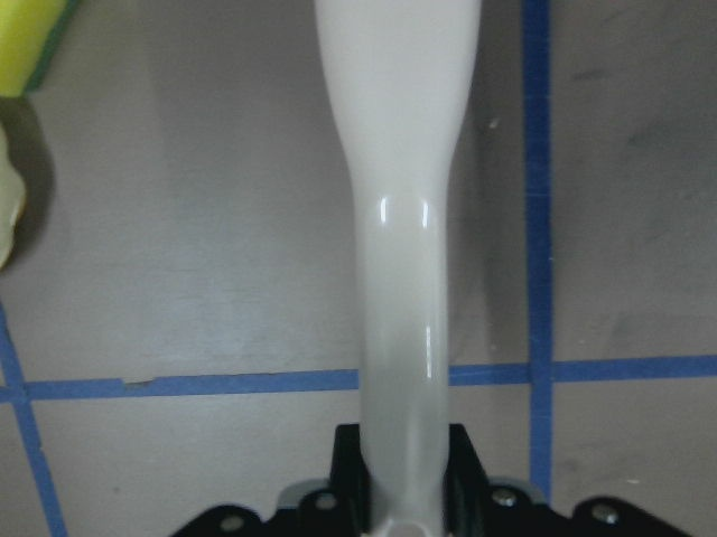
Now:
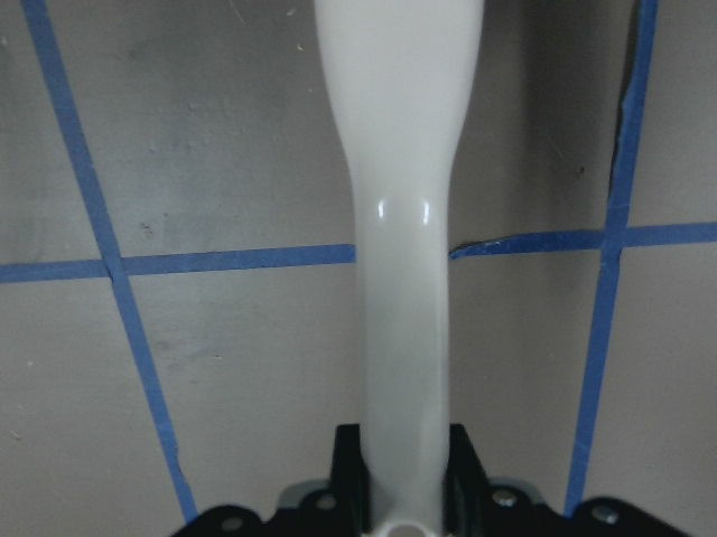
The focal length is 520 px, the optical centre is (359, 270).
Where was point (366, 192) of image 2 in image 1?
moved
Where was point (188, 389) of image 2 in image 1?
hidden
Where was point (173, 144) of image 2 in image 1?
[652, 235]
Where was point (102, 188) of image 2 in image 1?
[553, 282]
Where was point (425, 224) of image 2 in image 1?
moved
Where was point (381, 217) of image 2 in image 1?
moved
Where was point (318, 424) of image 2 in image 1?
out of view
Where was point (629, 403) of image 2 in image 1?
out of view
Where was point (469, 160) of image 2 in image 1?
out of view
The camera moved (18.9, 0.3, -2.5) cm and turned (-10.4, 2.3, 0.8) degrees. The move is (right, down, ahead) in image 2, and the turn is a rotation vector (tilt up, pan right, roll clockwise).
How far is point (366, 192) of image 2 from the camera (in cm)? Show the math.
Same point in image 1: it moved, so can't triangulate
Depth ≈ 12.9 cm
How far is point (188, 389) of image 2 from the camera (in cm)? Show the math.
Same point in image 1: hidden, so can't triangulate
Depth ≈ 28.9 cm
